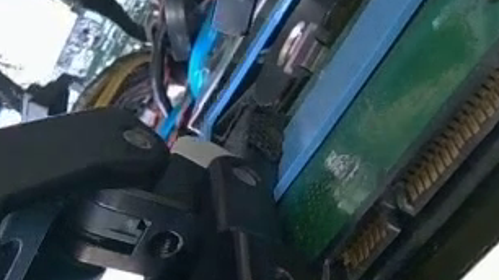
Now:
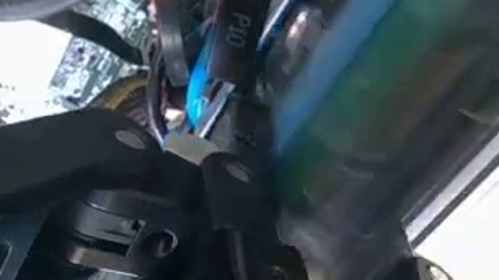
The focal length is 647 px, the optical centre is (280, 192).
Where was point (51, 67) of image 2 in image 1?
[57, 48]
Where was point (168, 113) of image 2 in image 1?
[171, 89]
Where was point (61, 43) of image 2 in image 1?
[66, 24]
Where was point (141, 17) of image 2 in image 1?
out of view
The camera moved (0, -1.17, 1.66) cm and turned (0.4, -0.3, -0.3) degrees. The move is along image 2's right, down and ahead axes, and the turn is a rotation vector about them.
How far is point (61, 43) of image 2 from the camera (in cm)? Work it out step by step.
Match in image 1: (66, 24)
Lens distortion: small
Without the rotation = (66, 24) rotated by (-0.4, 0.3, 0.3) degrees = (71, 28)
Disparity in y = 28 - 43 = -15 px
Pixels from centre = 28 - 192 = -164 px
Depth = (focal length * move down - pixels from centre * move ahead) / disparity = (647 * (-1.17) - (-164) * 1.66) / (-15) = (-756.99 - (-272.24)) / (-15) = -484.75 / (-15) = 32.3 cm
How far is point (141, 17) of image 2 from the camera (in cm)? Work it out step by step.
Match in image 1: out of view, so can't triangulate
Depth ~ 31.4 cm
